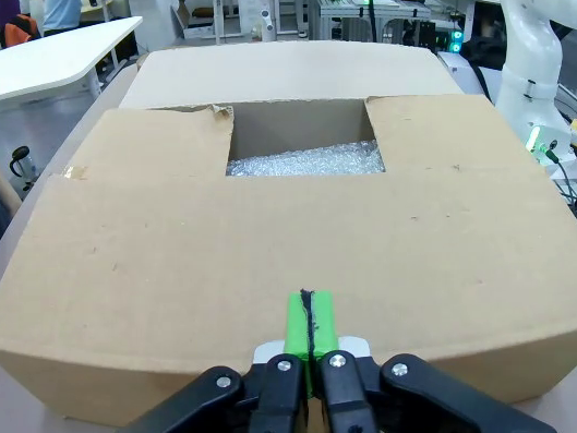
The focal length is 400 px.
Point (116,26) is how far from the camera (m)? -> Roughly 1.105 metres
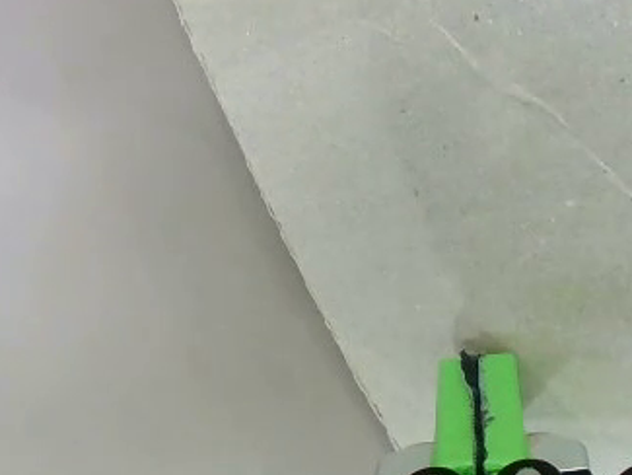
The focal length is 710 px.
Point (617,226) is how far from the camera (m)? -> Roughly 0.121 metres
